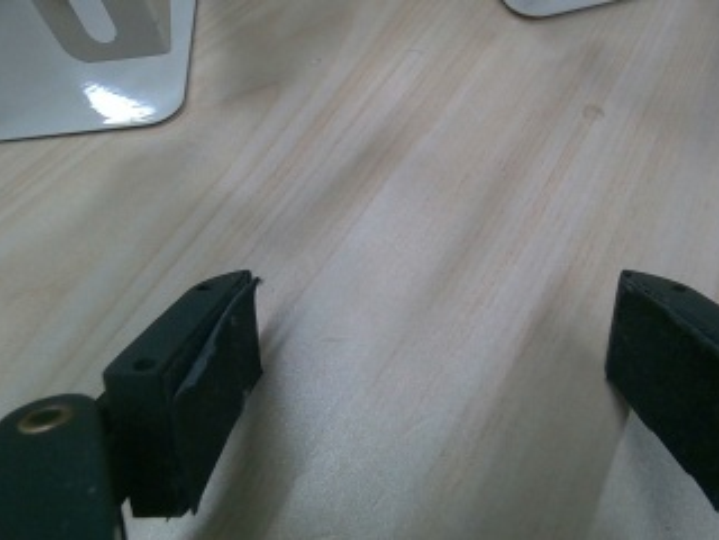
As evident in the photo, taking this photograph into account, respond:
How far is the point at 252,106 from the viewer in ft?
0.482

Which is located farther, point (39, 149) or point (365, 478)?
point (39, 149)

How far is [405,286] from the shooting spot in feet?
0.379

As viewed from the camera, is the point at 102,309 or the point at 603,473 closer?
the point at 603,473

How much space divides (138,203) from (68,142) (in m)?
0.033

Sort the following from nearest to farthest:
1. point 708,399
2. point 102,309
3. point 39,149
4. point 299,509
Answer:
1. point 708,399
2. point 299,509
3. point 102,309
4. point 39,149

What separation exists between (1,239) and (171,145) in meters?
0.048

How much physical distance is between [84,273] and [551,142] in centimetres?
12.8

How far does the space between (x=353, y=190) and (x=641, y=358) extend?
0.080 meters

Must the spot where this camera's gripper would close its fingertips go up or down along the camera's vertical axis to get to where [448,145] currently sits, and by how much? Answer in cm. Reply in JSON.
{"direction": "up", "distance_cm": 4.3}

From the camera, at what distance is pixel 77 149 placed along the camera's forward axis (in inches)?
5.54

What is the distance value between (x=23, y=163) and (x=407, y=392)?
12.2 centimetres

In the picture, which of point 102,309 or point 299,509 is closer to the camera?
point 299,509

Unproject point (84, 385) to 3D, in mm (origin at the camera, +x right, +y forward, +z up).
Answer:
(-59, 107, -25)

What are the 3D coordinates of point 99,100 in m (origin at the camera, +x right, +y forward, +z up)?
(-0.078, 0.151, 0.051)

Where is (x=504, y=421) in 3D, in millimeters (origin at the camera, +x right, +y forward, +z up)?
(30, 99, -31)

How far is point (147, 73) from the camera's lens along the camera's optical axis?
0.512 feet

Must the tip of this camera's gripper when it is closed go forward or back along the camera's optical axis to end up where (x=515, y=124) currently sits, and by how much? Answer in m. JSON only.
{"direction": "forward", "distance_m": 0.028}

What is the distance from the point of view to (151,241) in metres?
0.124

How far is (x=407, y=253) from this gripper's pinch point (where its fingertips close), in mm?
14

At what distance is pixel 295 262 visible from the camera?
12.0cm

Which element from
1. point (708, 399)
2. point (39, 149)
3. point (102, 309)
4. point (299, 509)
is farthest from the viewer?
point (39, 149)

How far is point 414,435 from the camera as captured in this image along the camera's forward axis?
0.323 feet

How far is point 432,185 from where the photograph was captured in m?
0.130

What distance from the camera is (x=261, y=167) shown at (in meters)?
0.135

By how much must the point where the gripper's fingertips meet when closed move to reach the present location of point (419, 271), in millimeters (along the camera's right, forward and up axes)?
(-1, 5, 7)

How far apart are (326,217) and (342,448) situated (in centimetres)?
5.7
